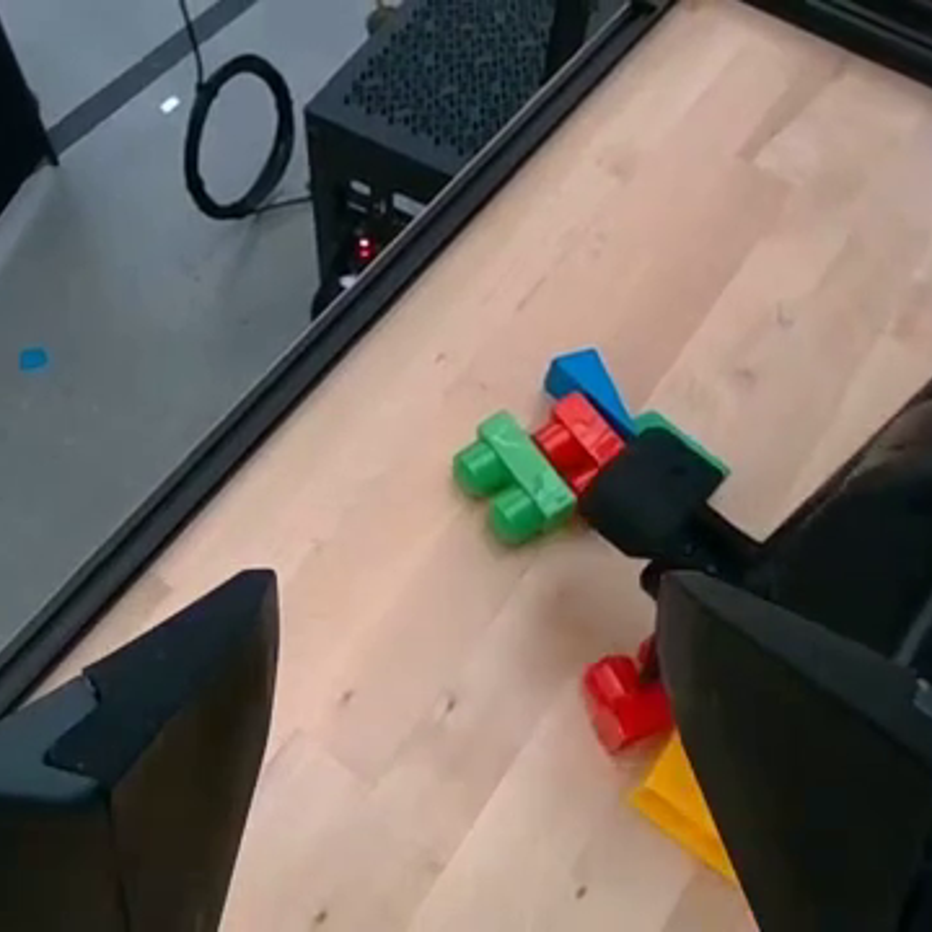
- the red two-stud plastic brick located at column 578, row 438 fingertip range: 34 cm
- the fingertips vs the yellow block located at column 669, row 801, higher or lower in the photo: higher
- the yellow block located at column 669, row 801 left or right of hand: right
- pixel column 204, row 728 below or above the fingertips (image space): below
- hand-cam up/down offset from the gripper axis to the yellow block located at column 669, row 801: down: 21 cm
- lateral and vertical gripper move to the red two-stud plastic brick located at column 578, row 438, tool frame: right: 8 cm and down: 8 cm
